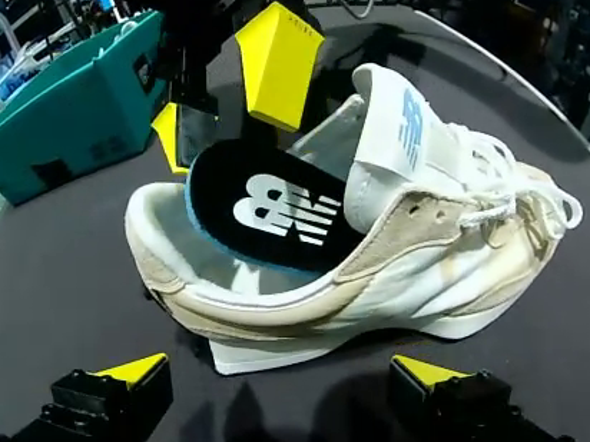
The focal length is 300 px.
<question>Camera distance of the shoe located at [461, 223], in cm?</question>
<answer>Roughly 11.2 cm.</answer>
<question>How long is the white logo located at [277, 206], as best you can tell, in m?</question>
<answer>Approximately 0.036 m.</answer>
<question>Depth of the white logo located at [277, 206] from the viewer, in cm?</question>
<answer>I'd estimate 12.1 cm.</answer>
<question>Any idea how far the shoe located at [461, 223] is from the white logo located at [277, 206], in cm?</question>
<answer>Best guess: 7.7 cm.</answer>
